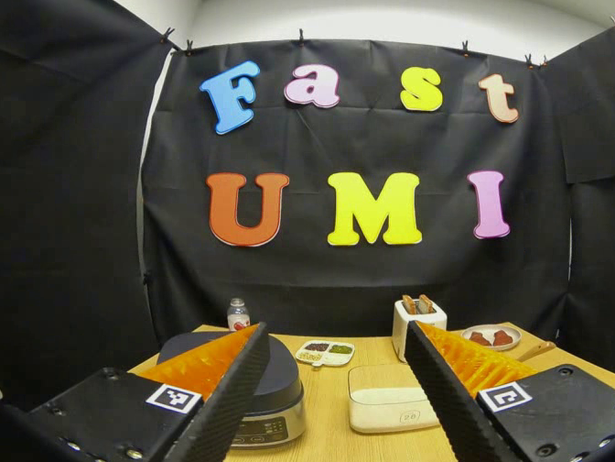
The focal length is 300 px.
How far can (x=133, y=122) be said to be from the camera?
93.7 centimetres

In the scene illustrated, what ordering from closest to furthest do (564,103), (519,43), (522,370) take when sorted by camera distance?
(522,370) → (564,103) → (519,43)

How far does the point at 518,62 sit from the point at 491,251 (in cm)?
100.6

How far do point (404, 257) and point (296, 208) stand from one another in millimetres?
427

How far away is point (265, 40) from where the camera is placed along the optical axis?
1.072 m

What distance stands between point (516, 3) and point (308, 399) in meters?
2.538

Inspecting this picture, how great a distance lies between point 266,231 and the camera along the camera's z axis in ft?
3.360

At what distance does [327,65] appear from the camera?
3.403 feet

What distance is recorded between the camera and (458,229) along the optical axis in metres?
0.957

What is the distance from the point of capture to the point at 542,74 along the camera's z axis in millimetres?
822

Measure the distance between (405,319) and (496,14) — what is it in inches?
78.10

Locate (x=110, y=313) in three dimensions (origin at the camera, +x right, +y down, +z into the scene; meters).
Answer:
(-0.748, 0.373, 0.874)

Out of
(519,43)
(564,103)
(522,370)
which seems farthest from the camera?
(519,43)

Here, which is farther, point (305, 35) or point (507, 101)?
point (305, 35)

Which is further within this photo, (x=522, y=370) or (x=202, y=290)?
(x=202, y=290)

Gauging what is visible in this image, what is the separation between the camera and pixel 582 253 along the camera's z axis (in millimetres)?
710

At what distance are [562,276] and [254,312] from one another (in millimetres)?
1147

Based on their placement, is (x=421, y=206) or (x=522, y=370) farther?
(x=421, y=206)

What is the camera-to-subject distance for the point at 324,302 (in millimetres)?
1001

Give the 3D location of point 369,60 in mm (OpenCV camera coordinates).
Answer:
(241, -809, 1011)

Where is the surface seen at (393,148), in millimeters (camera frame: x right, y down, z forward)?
(316, -341, 1003)

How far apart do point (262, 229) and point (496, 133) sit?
100.7 centimetres

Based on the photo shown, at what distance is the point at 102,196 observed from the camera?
0.863 m
